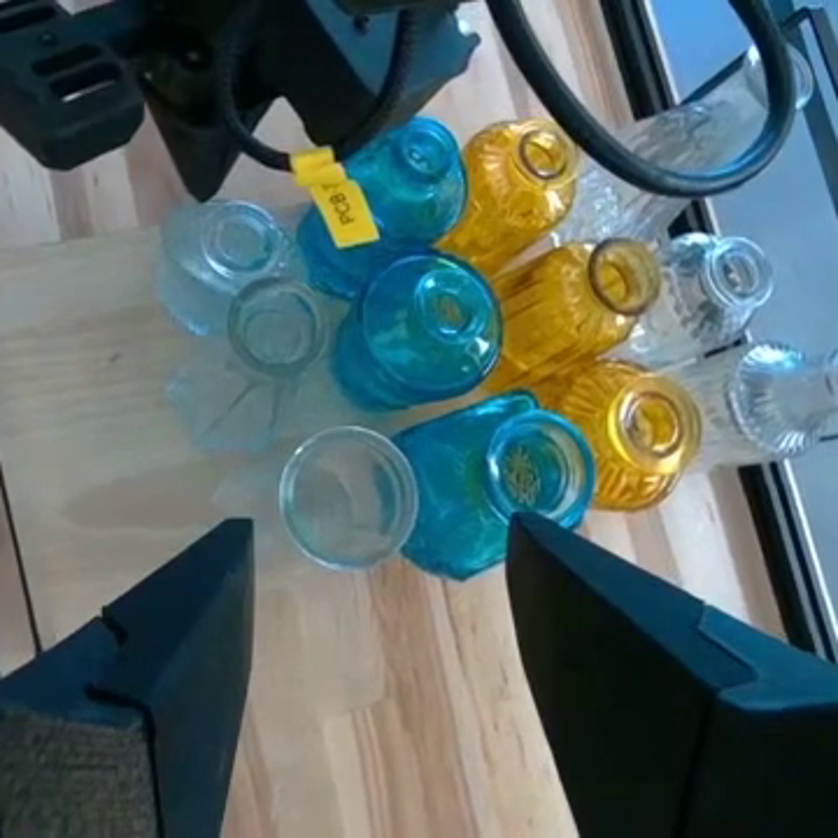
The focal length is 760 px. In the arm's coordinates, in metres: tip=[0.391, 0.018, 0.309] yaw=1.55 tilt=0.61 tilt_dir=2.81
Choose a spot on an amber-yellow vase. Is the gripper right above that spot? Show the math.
Amber-yellow vase: at (627, 406)
Where the gripper would land: (209, 574)
Offset right in the picture ≈ 0.170 m
Offset up in the picture ≈ 0.074 m
Picture right, in the arm's axes = (cos(yaw), sin(yaw)) = (cos(1.55), sin(1.55)) = (0.021, 1.000)
Picture up, in the arm's axes = (-sin(yaw), cos(yaw)) = (-1.000, 0.021)
Move = offset right × picture right + offset up × picture up = 0.170 × (0.021, 1.000) + 0.074 × (-1.000, 0.021) = (-0.070, 0.172) m
Target = tip + move = (0.391, 0.018) + (-0.070, 0.172) = (0.321, 0.190) m
Distance to move = √((-0.070)² + 0.172²) = 0.186 m
Lined up (within 0.02 m)? 0.186 ≥ 0.02, so no
